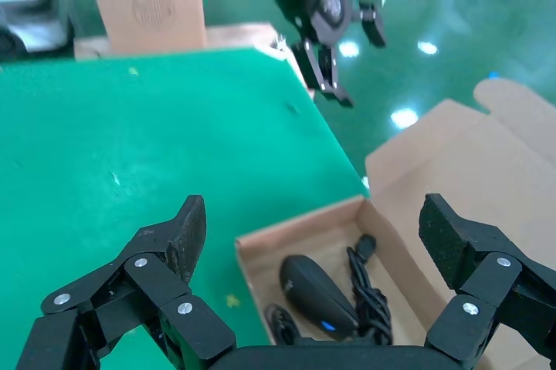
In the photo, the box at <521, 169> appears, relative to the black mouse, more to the right.
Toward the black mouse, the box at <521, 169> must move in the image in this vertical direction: down.
